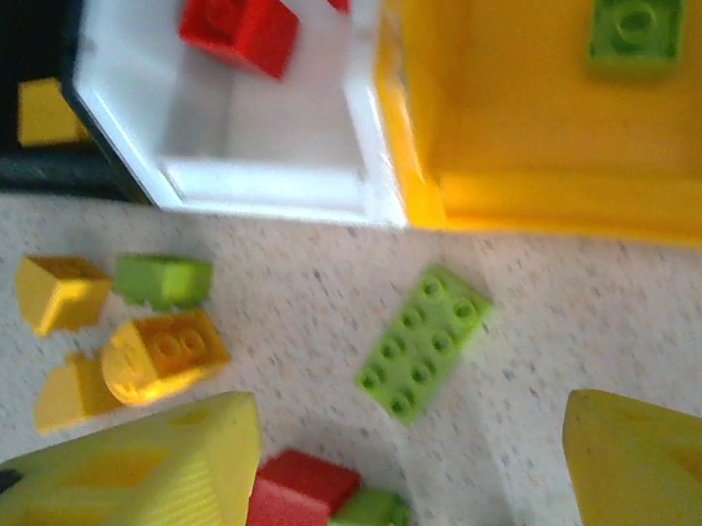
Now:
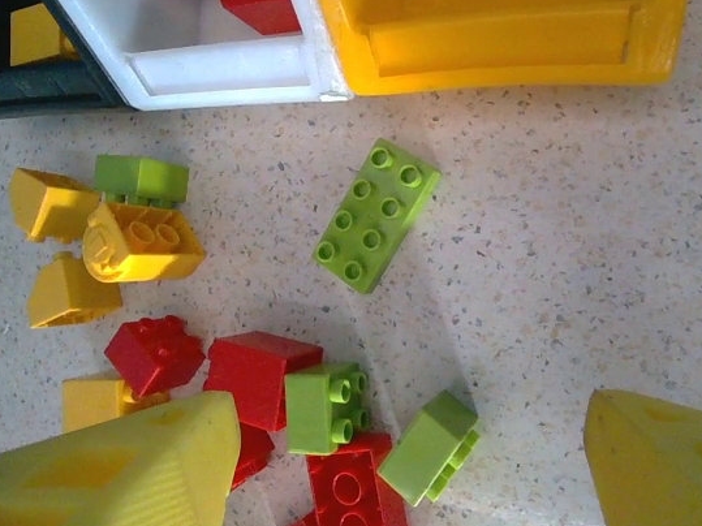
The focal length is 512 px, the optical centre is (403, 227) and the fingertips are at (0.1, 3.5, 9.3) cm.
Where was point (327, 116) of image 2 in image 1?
[371, 229]
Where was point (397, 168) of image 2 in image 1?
[450, 300]
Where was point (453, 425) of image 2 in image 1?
out of view
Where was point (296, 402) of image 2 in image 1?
out of view
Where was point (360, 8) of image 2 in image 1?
[430, 151]
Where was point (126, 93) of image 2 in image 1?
[154, 194]
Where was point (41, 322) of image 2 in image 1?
[49, 426]
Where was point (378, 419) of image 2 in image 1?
out of view
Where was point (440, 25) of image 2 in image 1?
[516, 179]
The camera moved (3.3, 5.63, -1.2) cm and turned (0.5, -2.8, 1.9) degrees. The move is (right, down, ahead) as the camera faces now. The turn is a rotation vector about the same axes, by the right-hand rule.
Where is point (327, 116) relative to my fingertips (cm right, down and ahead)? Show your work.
In image 1: (371, 229)
Lens distortion: small
Without the rotation = (371, 229) rotated by (-0.5, 2.8, -1.9) degrees = (396, 234)
Shift in y = 234 − 116 = 118 px
Pixels from centre = 234 − 227 = 7 px
Depth = (focal length × move down − pixels from centre × move ahead) / shift = (512 × 5.63 − 7 × (-1.2)) / 118 = (2882.56 − (-8.4)) / 118 = 2890.96 / 118 = 24.5 cm
Right of the camera = (x − centre x) × depth / focal length = (327 − 403) × 24.5 / 512 = -3.6 cm
Down from the camera = (y − centre y) × depth / focal length = (116 − 227) × 24.5 / 512 = -5.3 cm
Offset = (right, down, depth) − fingertips = (-3.6, -5.3, 24.5) − (0.1, 3.5, 9.3) = (-3.7, -8.8, 15.2) cm
Would the fingertips close on that exact spot? no
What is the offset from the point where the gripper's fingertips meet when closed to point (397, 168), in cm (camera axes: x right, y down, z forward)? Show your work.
In image 1: (450, 300)
Lens distortion: small
Without the rotation = (450, 300) rotated by (-0.5, 2.8, -1.9) degrees = (478, 303)
Shift in y = 303 − 168 = 135 px
Pixels from centre = 303 − 227 = 76 px
Depth = (focal length × move down − pixels from centre × move ahead) / shift = (512 × 5.63 − 76 × (-1.2)) / 135 = (2882.56 − (-91.2)) / 135 = 2973.76 / 135 = 22.0 cm
Right of the camera = (x − centre x) × depth / focal length = (397 − 403) × 22.0 / 512 = -0.3 cm
Down from the camera = (y − centre y) × depth / focal length = (168 − 227) × 22.0 / 512 = -2.5 cm
Offset = (right, down, depth) − fingertips = (-0.3, -2.5, 22.0) − (0.1, 3.5, 9.3) = (-0.4, -6.0, 12.7) cm
Would the fingertips close on that exact spot? no
